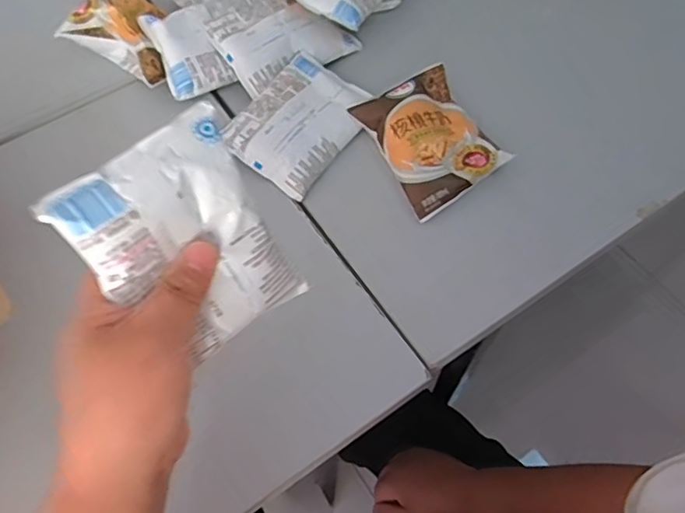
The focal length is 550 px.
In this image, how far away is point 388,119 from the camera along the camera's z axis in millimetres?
477

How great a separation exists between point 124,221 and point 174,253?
3.3cm

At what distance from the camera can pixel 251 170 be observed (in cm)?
48.4

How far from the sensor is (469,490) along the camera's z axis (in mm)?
552

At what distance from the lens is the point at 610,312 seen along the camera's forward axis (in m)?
1.766

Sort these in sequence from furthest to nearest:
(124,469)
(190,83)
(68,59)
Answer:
(68,59)
(190,83)
(124,469)

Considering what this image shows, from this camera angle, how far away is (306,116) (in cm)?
49.1

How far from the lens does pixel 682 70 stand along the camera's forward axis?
109.7 cm

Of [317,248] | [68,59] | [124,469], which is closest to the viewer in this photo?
[124,469]

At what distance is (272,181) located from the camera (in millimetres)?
481

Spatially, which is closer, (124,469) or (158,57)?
(124,469)

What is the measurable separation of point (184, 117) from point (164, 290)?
0.286ft

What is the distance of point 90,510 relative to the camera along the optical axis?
0.238 metres

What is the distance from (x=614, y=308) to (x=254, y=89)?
5.202ft

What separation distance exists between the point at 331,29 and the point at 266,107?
116mm

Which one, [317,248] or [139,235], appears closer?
[139,235]

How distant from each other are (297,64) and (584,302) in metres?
1.531

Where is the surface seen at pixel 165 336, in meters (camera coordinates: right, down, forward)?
(-0.083, 0.038, 0.257)

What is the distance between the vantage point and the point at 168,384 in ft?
0.848

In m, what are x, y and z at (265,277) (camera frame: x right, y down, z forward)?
(-0.044, 0.012, 0.310)

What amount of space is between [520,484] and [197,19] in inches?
21.43

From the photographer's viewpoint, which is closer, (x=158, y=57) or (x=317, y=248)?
(x=317, y=248)

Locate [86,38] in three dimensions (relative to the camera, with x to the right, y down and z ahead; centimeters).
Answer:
(-24.7, -21.1, 53.2)
